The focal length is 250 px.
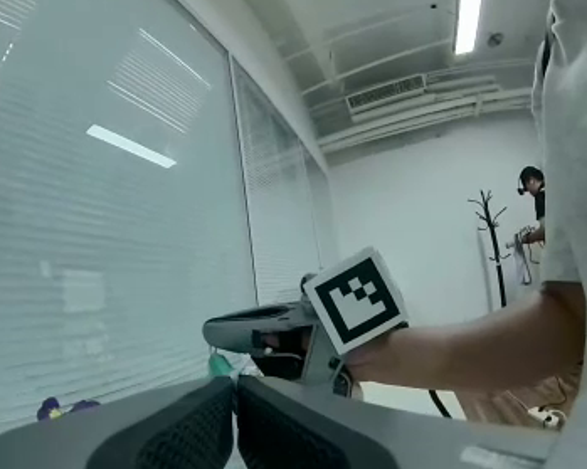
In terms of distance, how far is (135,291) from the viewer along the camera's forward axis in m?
0.49

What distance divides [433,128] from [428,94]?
613mm

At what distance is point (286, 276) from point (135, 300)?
90.0 centimetres

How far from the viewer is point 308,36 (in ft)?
7.20

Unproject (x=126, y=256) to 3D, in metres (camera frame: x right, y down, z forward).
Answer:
(-0.371, 0.047, 0.488)

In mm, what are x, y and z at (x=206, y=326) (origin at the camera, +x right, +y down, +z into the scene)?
(-89, 97, 241)

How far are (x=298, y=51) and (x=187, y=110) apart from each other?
227.8 cm

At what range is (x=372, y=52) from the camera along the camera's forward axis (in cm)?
254.7

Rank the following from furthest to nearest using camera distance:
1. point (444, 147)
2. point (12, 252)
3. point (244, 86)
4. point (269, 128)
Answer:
point (444, 147)
point (269, 128)
point (244, 86)
point (12, 252)

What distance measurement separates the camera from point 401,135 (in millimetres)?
3228

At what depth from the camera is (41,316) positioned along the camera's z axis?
0.936 feet

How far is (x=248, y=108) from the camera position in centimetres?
131.5

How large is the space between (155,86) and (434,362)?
0.93 m

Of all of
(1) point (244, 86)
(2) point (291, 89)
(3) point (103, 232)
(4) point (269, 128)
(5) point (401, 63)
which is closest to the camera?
(3) point (103, 232)

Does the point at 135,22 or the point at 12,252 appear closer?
the point at 12,252

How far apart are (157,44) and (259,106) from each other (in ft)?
2.79

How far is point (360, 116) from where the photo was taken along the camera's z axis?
2.81 metres

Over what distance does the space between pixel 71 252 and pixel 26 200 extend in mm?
132

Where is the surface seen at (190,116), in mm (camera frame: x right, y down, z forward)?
(-351, -432, 818)

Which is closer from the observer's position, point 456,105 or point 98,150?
point 98,150

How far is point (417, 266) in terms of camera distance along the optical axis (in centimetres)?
288.0

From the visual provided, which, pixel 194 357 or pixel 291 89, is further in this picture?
pixel 291 89

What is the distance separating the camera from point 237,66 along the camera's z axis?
4.349 feet
